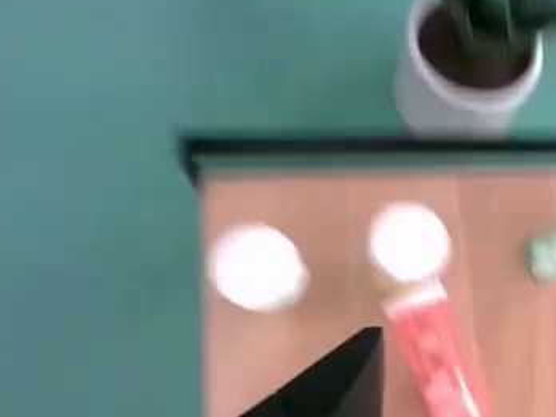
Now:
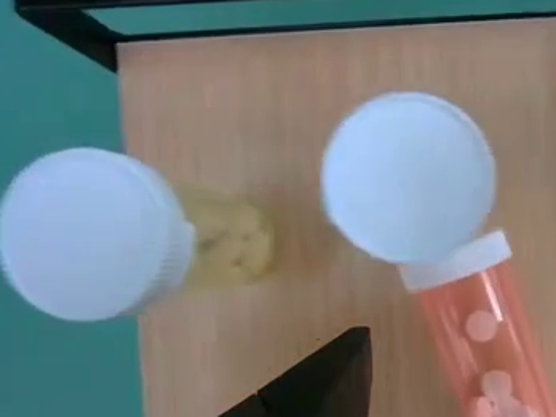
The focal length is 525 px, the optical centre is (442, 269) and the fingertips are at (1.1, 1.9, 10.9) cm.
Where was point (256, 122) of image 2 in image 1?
[293, 222]
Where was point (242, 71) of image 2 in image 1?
[284, 193]
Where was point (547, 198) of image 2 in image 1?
[464, 267]
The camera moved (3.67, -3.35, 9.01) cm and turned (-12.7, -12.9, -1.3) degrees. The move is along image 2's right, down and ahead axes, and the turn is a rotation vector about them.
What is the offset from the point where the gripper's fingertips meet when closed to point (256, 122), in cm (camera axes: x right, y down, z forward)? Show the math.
Same point in image 1: (293, 222)
Lens distortion: small
Corrected for the turn = (293, 222) rotated by (12.7, 12.9, 1.3) degrees = (414, 102)
Disparity in x = 414 − 256 = 158 px
Pixels from centre = 414 − 442 = -28 px
Depth = (focal length × move right − pixels from centre × move ahead) ÷ disparity = (525 × 3.67 − (-28) × 9.01) ÷ 158 = (1926.75 − (-252.28)) ÷ 158 = 2179.03 ÷ 158 = 13.8 cm
Right of the camera = (x − centre x) × depth ÷ focal length = (256 − 442) × 13.8 ÷ 525 = -4.9 cm
Down from the camera = (y − centre y) × depth ÷ focal length = (122 − 269) × 13.8 ÷ 525 = -3.9 cm
From the fingertips = (right, down, depth) − fingertips = (-4.9, -3.9, 13.8) − (1.1, 1.9, 10.9) = (-6.0, -5.8, 2.9) cm
Between the fingers? no
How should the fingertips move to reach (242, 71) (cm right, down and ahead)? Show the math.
Same point in image 1: (284, 193)
Lens distortion: small
Corrected for the turn = (284, 193) rotated by (12.7, 12.9, 1.3) degrees = (405, 71)
Disparity in x = 405 − 242 = 163 px
Pixels from centre = 405 − 442 = -37 px
Depth = (focal length × move right − pixels from centre × move ahead) ÷ disparity = (525 × 3.67 − (-37) × 9.01) ÷ 163 = (1926.75 − (-333.37)) ÷ 163 = 2260.12 ÷ 163 = 13.9 cm
Right of the camera = (x − centre x) × depth ÷ focal length = (242 − 442) × 13.9 ÷ 525 = -5.3 cm
Down from the camera = (y − centre y) × depth ÷ focal length = (71 − 269) × 13.9 ÷ 525 = -5.2 cm
From the fingertips = (right, down, depth) − fingertips = (-5.3, -5.2, 13.9) − (1.1, 1.9, 10.9) = (-6.4, -7.1, 3.0) cm
Between the fingers? no
